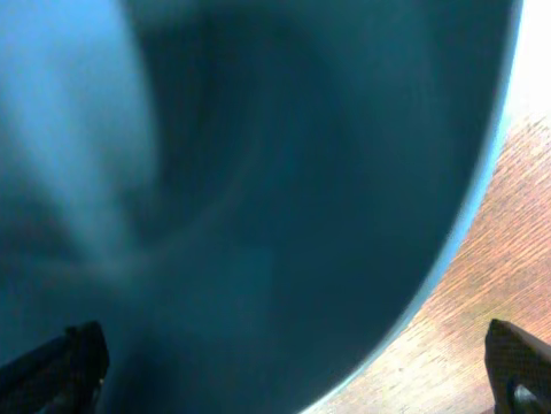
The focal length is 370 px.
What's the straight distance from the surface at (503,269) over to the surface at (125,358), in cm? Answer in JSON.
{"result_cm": 14.2}
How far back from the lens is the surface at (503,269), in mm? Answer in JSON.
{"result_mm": 148}
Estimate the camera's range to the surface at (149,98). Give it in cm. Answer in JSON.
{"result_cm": 9.7}
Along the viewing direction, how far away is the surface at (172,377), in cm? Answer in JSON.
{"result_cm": 9.3}
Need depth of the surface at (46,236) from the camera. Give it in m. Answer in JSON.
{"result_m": 0.117}
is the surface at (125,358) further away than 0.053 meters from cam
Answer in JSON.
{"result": true}
